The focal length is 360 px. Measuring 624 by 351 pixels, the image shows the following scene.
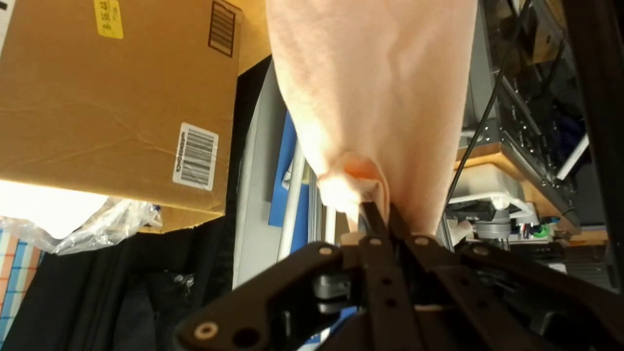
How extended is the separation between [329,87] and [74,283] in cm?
72.2

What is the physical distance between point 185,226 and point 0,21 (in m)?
0.330

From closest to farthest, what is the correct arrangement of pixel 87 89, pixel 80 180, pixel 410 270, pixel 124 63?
pixel 410 270 < pixel 80 180 < pixel 87 89 < pixel 124 63

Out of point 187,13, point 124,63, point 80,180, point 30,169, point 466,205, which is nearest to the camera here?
point 30,169

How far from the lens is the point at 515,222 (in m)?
1.158

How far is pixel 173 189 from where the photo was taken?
41.6 cm

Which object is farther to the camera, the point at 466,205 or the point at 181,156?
the point at 466,205

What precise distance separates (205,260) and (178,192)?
509 mm

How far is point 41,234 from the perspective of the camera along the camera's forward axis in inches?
20.84

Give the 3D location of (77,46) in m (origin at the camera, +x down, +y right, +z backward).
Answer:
(-0.140, -0.251, -0.381)

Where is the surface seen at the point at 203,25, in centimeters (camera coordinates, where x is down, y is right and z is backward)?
(-21.1, -15.3, -49.4)

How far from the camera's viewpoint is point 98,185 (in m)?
0.365

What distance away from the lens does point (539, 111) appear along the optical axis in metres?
1.514

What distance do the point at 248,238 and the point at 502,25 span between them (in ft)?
4.049

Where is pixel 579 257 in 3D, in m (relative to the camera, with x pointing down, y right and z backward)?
(0.557, 1.864, -2.508)

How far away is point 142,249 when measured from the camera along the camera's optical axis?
0.749 meters

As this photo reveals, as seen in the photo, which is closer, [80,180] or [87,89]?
[80,180]

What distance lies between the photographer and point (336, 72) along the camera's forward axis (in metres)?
0.167

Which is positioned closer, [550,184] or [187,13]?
[187,13]

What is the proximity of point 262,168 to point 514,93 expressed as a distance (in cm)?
88.0

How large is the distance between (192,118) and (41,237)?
0.309 m

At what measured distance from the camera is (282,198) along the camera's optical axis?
1.345m

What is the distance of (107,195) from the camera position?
0.369 meters
